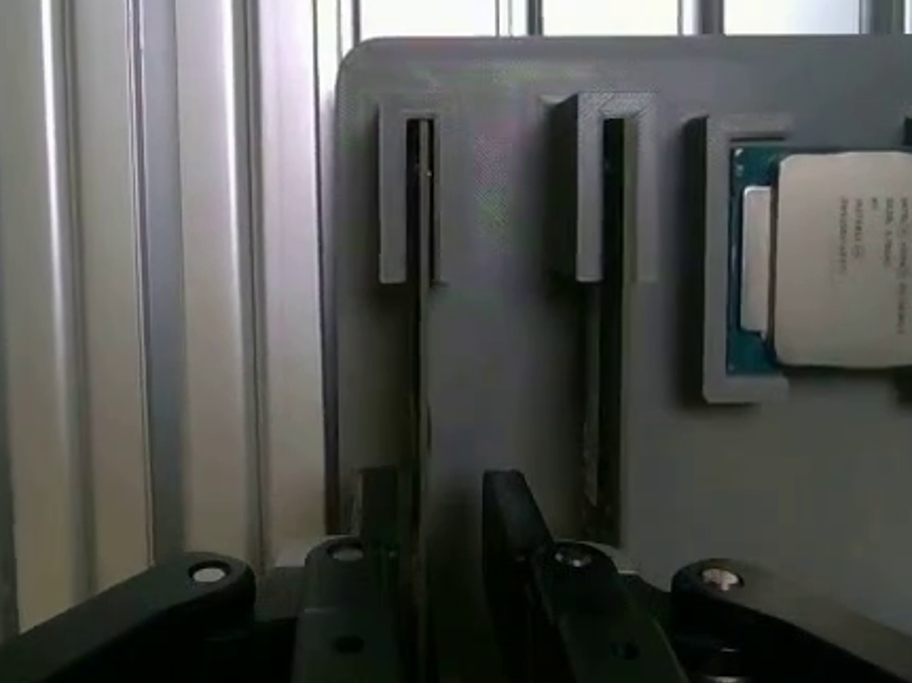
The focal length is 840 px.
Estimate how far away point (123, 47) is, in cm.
18.5
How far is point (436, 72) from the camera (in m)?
0.18
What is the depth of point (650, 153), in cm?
15.5
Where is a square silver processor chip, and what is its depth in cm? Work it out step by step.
Location: (868, 252)
Edges: (866, 367), (872, 154)
Size in the image = sqrt((872 - 866)^2 + (367 - 154)^2) = 213 px
Real size: about 4.2 cm
Distance = focal length * real size / size in the image = 840 * 4.2 / 213 = 16.6 cm
